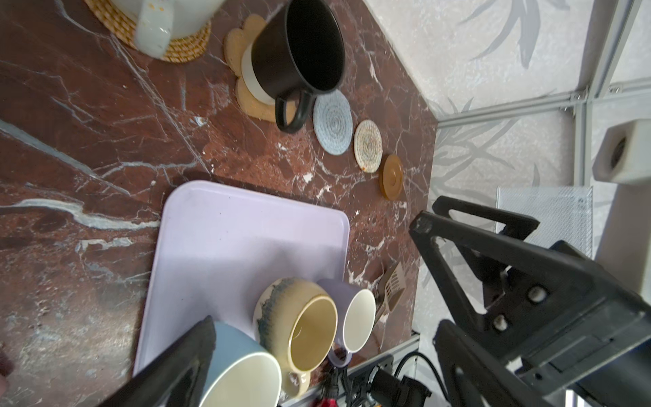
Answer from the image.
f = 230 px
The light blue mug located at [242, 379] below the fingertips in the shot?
Yes.

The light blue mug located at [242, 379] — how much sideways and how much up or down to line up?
Translate 8.1 centimeters to the left and 16.5 centimeters down.

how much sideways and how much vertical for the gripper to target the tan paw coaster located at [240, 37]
Needs 9.9 centimeters to the left and 13.2 centimeters up to point at the tan paw coaster located at [240, 37].

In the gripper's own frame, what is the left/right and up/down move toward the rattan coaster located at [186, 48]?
Translate 14.2 centimeters to the left and 11.5 centimeters up.

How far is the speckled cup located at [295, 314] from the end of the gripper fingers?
Around 17.9 centimeters to the speckled cup located at [295, 314].

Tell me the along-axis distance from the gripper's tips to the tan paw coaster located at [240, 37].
About 27.7 centimeters along the axis.

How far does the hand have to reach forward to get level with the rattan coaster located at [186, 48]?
Looks like 22.3 centimeters.

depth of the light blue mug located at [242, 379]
Around 23.1 centimeters.

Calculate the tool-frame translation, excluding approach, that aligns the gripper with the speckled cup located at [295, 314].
In the tool frame, pointing the fingers straight at the speckled cup located at [295, 314] calls for a shift of 3.1 centimeters to the left and 13.2 centimeters down.

